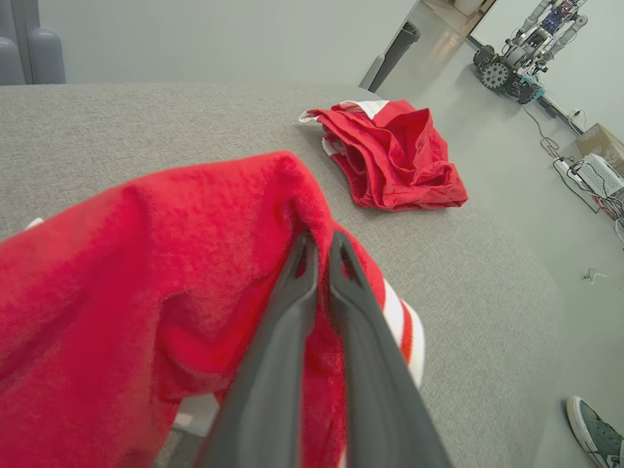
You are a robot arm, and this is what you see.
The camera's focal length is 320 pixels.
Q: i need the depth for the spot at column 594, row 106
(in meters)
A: 2.773
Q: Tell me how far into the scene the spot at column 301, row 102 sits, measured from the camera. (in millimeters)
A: 376
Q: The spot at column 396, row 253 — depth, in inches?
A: 11.2
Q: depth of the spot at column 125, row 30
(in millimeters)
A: 484
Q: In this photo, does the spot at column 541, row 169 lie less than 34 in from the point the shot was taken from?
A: No
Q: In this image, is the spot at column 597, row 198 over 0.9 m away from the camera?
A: Yes
